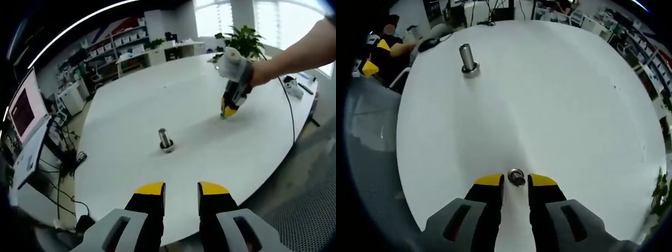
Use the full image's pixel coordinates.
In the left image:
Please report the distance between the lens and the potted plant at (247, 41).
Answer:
0.567 metres.
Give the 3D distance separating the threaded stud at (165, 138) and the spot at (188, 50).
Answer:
3.360 metres.
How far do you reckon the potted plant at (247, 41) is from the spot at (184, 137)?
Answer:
0.862 metres.
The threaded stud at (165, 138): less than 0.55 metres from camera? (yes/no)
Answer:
Yes.
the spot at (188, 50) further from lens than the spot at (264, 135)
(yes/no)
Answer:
Yes.
